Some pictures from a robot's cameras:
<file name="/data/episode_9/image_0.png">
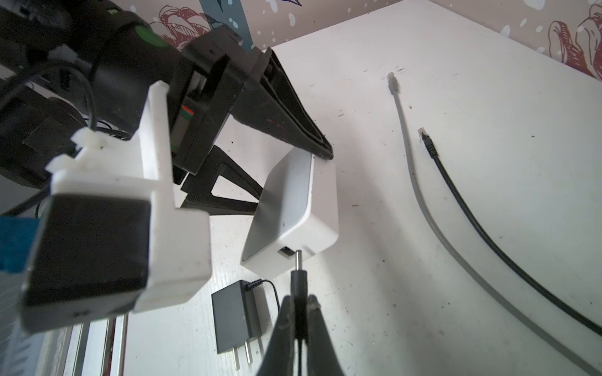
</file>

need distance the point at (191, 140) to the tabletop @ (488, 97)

Approximately 43 cm.

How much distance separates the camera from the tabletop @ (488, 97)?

Approximately 33 cm.

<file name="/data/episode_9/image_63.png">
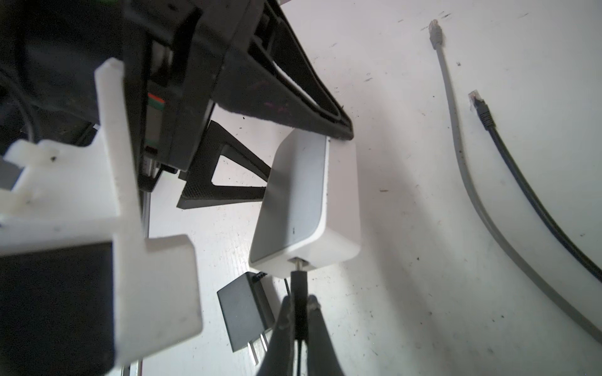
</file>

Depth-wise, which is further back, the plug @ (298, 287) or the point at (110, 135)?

The plug @ (298, 287).

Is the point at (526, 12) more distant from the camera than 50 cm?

No.

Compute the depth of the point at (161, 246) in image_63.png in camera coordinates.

Approximately 6 cm.

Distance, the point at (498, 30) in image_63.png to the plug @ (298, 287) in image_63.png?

Approximately 40 cm.

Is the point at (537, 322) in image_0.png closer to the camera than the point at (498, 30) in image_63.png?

Yes.

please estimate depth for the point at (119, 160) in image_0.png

Approximately 9 cm.

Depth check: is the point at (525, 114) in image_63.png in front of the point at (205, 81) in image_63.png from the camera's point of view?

No.

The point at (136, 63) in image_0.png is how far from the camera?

Approximately 11 cm.

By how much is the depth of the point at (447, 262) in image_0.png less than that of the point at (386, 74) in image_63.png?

7 cm.

